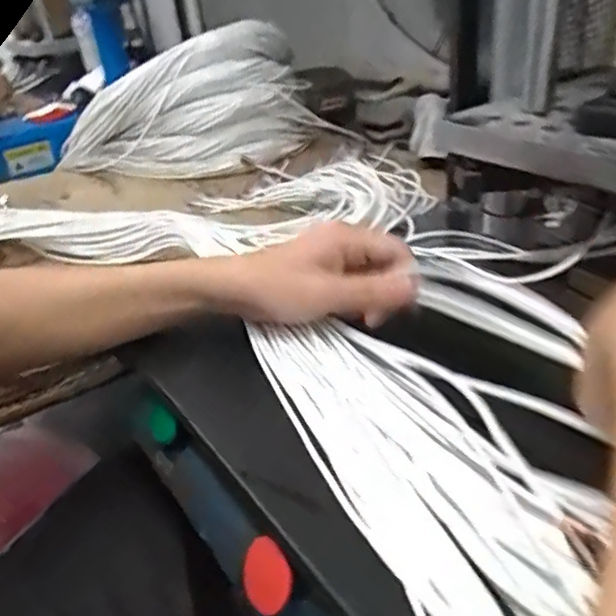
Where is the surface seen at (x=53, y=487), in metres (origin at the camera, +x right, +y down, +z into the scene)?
(-0.464, 0.327, 1.103)

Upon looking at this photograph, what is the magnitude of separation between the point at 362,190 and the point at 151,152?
1.564 feet

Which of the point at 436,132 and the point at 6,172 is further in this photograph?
the point at 6,172

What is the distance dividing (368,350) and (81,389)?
26.9cm

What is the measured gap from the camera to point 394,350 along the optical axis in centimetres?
38.1

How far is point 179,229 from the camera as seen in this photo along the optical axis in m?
0.564

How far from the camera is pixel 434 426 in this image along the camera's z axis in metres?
0.332

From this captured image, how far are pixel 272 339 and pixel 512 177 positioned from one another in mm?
208

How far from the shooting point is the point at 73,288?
1.468 ft

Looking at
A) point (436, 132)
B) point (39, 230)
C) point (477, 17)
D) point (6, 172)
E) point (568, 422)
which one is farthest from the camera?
point (6, 172)

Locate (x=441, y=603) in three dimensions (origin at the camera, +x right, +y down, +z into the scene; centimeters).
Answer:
(5.5, 12.2, 24.9)

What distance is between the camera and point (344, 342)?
0.408 metres

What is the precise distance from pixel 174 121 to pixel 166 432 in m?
0.578

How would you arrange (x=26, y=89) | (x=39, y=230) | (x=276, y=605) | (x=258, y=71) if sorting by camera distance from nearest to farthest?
(x=276, y=605), (x=39, y=230), (x=258, y=71), (x=26, y=89)

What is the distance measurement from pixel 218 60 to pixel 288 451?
0.724m

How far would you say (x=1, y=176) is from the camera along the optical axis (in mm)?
1156

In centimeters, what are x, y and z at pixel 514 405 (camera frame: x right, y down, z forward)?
(10.1, 4.8, 29.7)

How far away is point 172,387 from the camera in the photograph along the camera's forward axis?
0.408m

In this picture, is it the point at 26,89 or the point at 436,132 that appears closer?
the point at 436,132

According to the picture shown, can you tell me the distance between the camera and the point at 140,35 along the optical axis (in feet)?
5.743

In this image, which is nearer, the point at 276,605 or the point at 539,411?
the point at 539,411

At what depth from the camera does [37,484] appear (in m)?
1.069

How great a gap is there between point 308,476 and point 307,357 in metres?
0.101
